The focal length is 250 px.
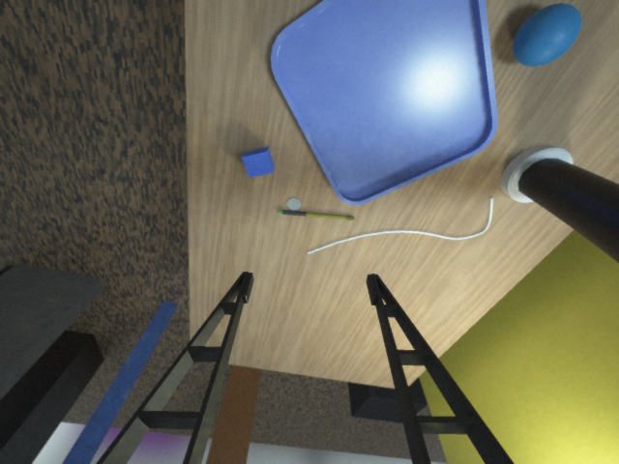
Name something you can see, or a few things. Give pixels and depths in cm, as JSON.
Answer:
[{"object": "pen", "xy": [316, 215], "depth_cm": 44.6}, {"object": "ball", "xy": [546, 35], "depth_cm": 26.4}, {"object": "tray", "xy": [389, 89], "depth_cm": 33.7}, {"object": "block", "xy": [258, 161], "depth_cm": 37.3}, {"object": "coin", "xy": [294, 204], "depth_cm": 44.1}]

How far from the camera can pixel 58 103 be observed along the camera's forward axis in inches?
42.66

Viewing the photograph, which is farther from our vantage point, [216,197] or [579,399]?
[579,399]

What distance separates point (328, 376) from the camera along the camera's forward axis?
79.3cm

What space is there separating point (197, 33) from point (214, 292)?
1.568 feet

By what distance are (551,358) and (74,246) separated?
7.249 ft

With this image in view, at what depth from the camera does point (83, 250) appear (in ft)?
5.104

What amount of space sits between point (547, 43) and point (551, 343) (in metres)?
0.573

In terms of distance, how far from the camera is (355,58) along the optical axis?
318mm

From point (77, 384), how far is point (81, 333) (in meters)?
0.396

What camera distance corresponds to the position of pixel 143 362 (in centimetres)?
147.3

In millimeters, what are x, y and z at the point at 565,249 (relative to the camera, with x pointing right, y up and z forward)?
(558, -39, 543)

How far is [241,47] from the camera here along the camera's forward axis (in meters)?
0.316

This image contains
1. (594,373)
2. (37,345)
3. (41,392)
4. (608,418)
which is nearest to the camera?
(608,418)

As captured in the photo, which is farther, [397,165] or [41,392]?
[41,392]

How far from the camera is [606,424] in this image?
0.425 metres

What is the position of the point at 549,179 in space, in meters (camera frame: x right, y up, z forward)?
(0.330, 0.072, 0.342)

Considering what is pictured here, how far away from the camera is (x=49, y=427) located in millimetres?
1799
